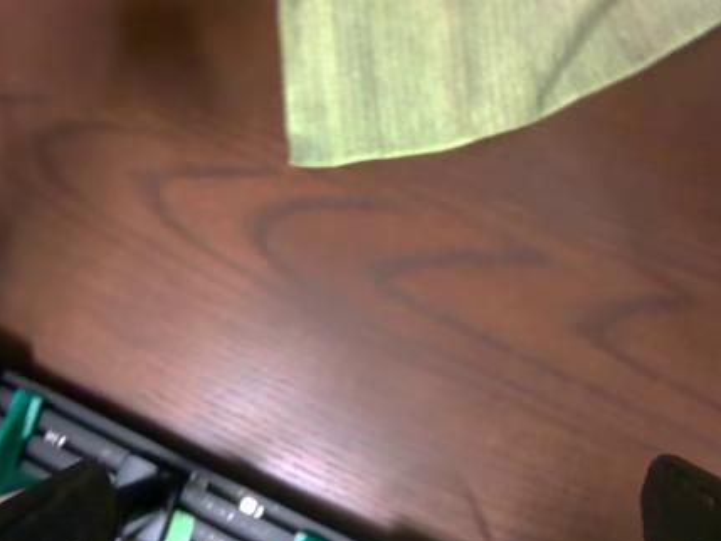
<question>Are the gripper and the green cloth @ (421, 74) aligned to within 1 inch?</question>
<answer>No.</answer>
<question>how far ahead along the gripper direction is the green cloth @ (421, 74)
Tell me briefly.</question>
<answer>Around 13.0 inches to go.</answer>
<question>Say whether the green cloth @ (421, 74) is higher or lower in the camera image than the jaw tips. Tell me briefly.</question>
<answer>In the camera image, the green cloth @ (421, 74) appears higher than the jaw tips.</answer>
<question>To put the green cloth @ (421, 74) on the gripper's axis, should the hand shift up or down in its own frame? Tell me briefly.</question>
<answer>It's up.</answer>
